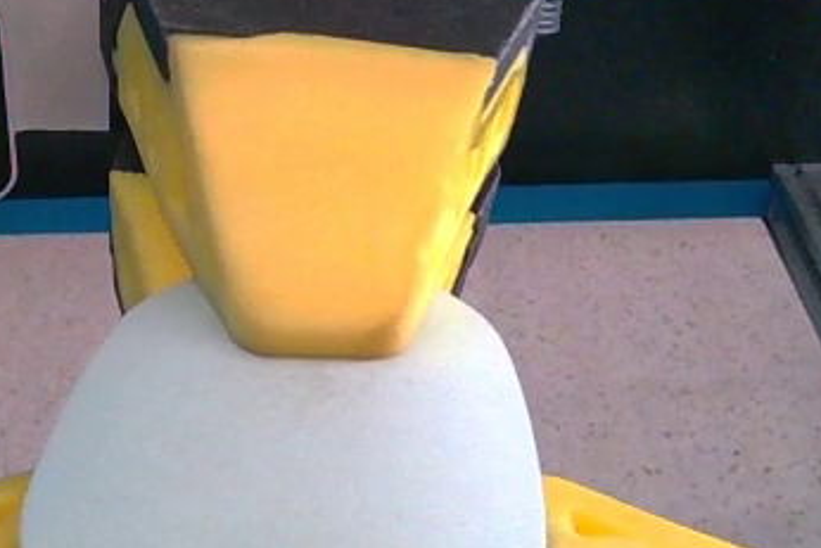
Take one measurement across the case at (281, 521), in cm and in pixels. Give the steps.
Real size ~ 3.6 cm
Edges: (22, 521), (544, 521)
Size in pixels = 544 - 22 = 522 px
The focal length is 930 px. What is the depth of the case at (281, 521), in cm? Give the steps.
Distance from the camera = focal length * real size / size in pixels = 930 * 3.6 / 522 = 6.4 cm
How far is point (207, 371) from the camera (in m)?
0.077
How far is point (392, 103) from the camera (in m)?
0.090
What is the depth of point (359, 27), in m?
0.096
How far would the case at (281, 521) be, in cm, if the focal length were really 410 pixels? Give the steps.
Distance from the camera = focal length * real size / size in pixels = 410 * 3.6 / 522 = 2.8 cm
